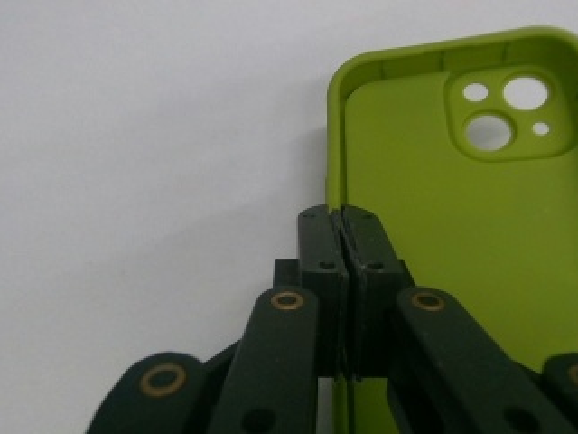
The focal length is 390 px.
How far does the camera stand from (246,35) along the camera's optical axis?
172 millimetres

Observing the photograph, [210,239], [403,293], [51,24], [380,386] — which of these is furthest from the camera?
[51,24]

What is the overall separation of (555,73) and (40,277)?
0.546ft

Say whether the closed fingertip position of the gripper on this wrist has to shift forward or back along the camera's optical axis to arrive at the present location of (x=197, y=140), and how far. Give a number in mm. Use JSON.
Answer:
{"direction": "forward", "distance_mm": 37}

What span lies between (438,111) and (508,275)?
49mm

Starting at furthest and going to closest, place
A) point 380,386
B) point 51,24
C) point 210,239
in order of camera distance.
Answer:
point 51,24, point 210,239, point 380,386

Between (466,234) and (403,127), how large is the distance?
0.115ft

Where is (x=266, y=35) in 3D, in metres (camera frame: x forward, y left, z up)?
(0.173, 0.010, 0.080)

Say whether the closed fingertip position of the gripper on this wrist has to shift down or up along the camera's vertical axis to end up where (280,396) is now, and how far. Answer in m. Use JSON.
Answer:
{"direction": "down", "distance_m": 0.016}

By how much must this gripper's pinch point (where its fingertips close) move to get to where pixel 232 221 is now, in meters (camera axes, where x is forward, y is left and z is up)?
(0.024, 0.032, 0.005)

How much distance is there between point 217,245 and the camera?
0.133 m

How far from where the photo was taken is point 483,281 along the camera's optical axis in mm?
96

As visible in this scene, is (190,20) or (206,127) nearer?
(206,127)

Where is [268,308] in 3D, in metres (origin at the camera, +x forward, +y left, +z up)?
(0.067, 0.004, -0.016)

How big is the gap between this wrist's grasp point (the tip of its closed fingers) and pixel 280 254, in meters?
0.025

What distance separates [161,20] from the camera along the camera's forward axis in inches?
6.89

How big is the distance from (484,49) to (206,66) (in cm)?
10.8

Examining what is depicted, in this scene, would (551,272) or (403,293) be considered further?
(551,272)

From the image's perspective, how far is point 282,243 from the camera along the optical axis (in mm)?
134

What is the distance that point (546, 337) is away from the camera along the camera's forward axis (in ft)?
0.298

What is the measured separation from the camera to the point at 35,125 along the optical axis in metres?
0.151

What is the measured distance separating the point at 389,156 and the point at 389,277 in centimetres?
4.7

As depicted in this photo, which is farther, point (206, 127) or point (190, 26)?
point (190, 26)

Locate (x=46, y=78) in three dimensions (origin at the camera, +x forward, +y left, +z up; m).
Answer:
(0.160, 0.100, 0.057)

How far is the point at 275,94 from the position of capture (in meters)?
0.159

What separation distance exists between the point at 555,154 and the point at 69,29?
193mm

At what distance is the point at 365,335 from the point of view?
0.075 m
